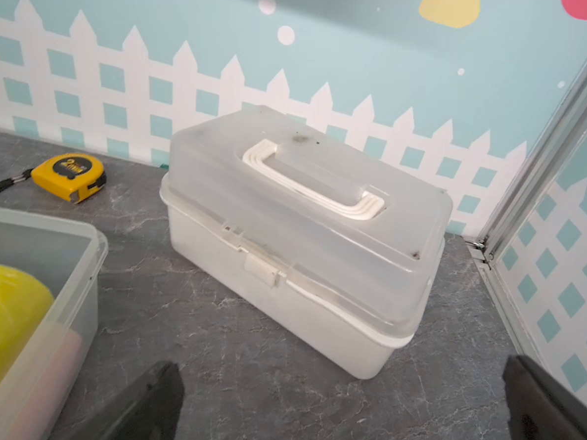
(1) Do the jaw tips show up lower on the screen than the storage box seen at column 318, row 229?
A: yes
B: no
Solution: A
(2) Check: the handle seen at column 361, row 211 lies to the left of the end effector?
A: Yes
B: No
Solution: B
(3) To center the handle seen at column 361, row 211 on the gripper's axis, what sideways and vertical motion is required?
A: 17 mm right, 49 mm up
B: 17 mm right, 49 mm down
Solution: B
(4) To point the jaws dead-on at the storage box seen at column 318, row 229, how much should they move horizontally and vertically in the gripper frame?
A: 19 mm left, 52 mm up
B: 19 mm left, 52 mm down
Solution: B
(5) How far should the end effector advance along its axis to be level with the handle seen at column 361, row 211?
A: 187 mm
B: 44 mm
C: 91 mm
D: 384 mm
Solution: A
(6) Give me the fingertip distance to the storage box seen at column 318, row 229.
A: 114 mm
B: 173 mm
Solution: B
